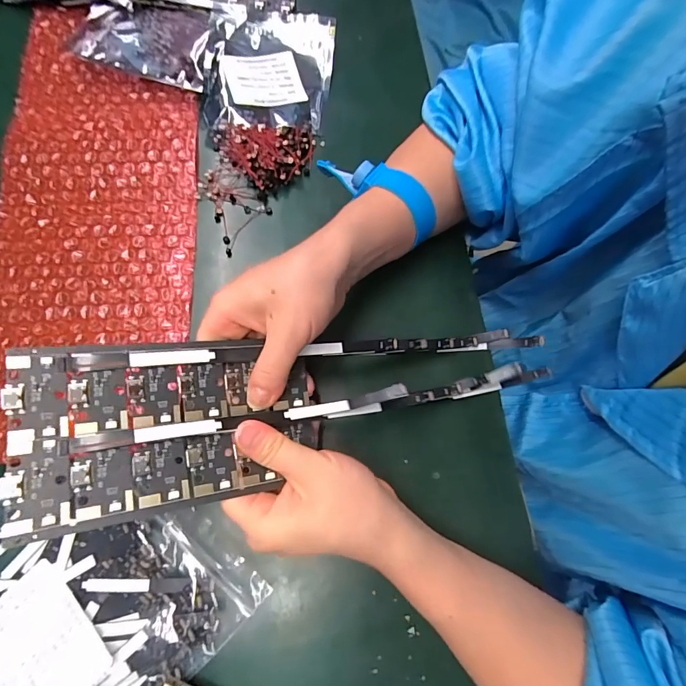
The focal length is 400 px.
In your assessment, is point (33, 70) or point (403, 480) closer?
point (403, 480)

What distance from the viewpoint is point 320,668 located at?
0.212m

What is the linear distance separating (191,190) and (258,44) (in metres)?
0.141

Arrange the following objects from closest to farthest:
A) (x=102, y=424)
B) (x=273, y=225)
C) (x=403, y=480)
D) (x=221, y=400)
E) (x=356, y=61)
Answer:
(x=102, y=424) < (x=221, y=400) < (x=403, y=480) < (x=273, y=225) < (x=356, y=61)

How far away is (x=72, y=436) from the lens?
169 millimetres

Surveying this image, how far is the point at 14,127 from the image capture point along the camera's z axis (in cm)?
31.1

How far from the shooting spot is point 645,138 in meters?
0.173

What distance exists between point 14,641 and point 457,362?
297mm

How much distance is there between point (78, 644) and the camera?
0.200 m

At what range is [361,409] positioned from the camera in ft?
0.756

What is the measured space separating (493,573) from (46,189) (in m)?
0.388

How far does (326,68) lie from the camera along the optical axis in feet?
1.114

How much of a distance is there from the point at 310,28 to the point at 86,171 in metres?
0.211

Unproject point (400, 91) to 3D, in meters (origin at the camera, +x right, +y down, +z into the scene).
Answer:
(0.049, -0.212, 0.347)

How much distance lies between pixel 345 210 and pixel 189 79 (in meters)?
0.198

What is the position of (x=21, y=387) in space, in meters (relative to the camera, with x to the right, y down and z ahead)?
(-0.134, 0.019, 0.165)

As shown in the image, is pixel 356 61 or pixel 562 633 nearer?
pixel 562 633

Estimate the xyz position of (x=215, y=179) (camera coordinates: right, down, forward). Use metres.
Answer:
(-0.097, -0.123, 0.308)

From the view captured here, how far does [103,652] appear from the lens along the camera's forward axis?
199mm

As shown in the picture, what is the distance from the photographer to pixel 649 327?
7.27 inches

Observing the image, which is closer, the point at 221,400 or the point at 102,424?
the point at 102,424

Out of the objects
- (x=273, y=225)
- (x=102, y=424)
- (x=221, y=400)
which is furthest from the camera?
(x=273, y=225)

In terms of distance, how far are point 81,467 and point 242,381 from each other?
0.079 m
